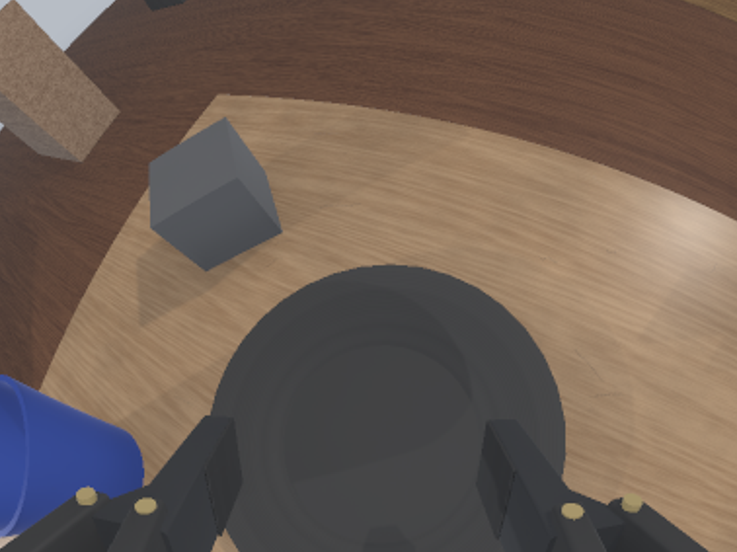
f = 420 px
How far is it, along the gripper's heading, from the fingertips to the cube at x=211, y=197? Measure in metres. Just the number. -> 0.098
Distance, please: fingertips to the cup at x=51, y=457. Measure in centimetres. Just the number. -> 13.4
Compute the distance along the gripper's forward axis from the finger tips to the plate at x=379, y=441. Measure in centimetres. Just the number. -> 5.5
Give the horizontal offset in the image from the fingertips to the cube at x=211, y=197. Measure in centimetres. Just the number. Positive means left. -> 7.3
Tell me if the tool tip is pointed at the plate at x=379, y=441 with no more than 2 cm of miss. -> no
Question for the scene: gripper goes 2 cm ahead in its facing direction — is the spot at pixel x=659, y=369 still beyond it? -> yes
